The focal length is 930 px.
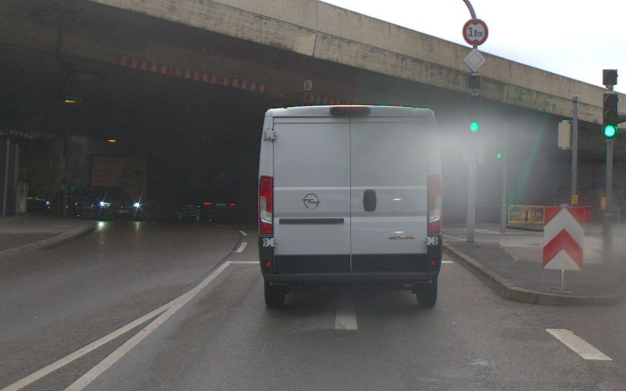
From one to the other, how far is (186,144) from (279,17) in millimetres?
31571

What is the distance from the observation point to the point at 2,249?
17.3m

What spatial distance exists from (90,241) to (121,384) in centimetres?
1493

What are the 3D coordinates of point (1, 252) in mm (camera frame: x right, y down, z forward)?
(-5459, 956, 16888)

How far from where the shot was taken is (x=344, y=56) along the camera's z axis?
30650mm

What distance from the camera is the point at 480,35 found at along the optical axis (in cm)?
2073

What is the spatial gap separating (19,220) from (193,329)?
18.5 meters

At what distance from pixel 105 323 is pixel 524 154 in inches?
1936

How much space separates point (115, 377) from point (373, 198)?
11.9ft

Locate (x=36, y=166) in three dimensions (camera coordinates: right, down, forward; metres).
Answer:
(-18.35, -1.87, 63.53)

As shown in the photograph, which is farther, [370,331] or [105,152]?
[105,152]

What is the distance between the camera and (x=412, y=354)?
792 centimetres

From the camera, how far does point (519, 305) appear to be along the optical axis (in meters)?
11.4

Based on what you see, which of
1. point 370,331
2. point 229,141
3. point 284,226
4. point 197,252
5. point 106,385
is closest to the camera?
point 106,385

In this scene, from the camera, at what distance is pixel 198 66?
29.5m

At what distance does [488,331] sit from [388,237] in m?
1.48

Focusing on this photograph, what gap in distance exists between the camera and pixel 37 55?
26430 millimetres

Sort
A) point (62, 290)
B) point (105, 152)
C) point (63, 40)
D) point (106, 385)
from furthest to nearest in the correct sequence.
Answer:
point (105, 152), point (63, 40), point (62, 290), point (106, 385)

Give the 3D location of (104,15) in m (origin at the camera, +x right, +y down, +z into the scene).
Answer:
(-5.60, -4.62, 25.46)

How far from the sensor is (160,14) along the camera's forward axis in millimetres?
25200

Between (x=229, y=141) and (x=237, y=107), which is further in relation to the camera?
(x=229, y=141)

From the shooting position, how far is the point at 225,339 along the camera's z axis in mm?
8781

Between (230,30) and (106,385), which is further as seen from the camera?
(230,30)
